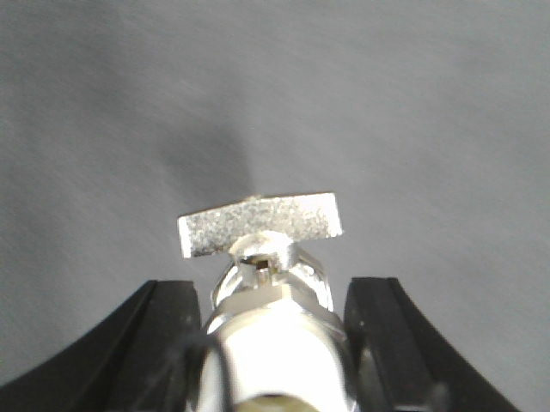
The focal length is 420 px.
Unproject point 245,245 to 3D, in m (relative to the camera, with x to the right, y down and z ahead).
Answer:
(-0.006, 0.018, 0.130)

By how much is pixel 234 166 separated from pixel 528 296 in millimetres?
185

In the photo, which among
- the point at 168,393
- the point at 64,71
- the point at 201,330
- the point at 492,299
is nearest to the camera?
the point at 168,393

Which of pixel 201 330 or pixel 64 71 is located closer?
pixel 201 330

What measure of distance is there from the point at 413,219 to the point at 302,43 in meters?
0.113

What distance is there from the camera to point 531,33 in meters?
0.232

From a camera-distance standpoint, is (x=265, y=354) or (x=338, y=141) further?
(x=338, y=141)

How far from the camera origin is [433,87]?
23.1cm

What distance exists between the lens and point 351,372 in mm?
102

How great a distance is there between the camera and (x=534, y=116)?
0.778ft

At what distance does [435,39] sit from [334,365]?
0.630 ft

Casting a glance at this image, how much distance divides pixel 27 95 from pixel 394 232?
0.671 feet

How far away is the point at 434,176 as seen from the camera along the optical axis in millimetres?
236

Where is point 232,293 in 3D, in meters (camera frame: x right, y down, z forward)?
(-0.009, 0.030, 0.121)

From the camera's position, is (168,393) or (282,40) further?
(282,40)

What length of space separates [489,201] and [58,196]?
0.764ft

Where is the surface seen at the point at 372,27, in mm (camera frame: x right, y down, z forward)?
(56, -85, 225)

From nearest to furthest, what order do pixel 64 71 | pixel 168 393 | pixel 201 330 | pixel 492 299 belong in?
pixel 168 393 → pixel 201 330 → pixel 64 71 → pixel 492 299

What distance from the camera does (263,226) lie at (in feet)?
0.445

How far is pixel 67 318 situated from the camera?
22.9cm

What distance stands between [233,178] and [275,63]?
0.064 metres

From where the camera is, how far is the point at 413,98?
230 mm

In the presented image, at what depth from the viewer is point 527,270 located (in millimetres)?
245
